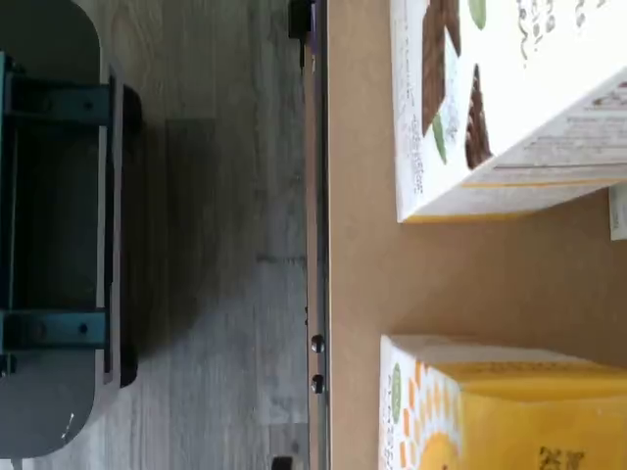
**Tell me how far into the scene point (132, 110) sits, measured from the camera. Report lengths in m.**
0.850 m

**Please report the distance between the lens and point (391, 132). Report lengths in m.**
0.262 m

**From where this photo was taken, how far away is point (87, 389) in m?**
0.631 m

**What's the spatial distance between point (414, 36) and point (515, 129) in m?**
0.095 m

**Quick one: depth of point (414, 36) in m?**
0.197 m

**What distance is there between point (87, 185) and point (391, 132) in m?**
0.484 m

